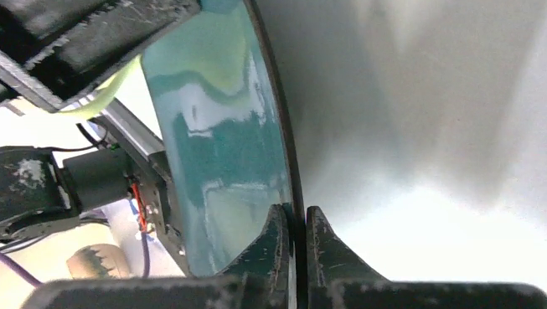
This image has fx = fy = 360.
**How far does the spot at x=335, y=126 lie from the point of view of this shot?**
Approximately 15.5 cm

**does the spot at x=459, y=173 sit further than 25 cm away from the lens**
Nope

**Of the spot at x=471, y=12 and the spot at x=275, y=91, which one is farther from the camera?**
The spot at x=275, y=91

**Tell me how far into the scene the spot at x=477, y=167 sits, measured from the camera.**
Approximately 10.9 cm

**Say the depth of the spot at x=320, y=211.**
Approximately 13.1 cm

**Let me know the depth of the spot at x=414, y=164.**
Approximately 12.8 cm

**what is distance between the spot at x=471, y=12 and the spot at x=335, y=126**
Approximately 7.0 cm

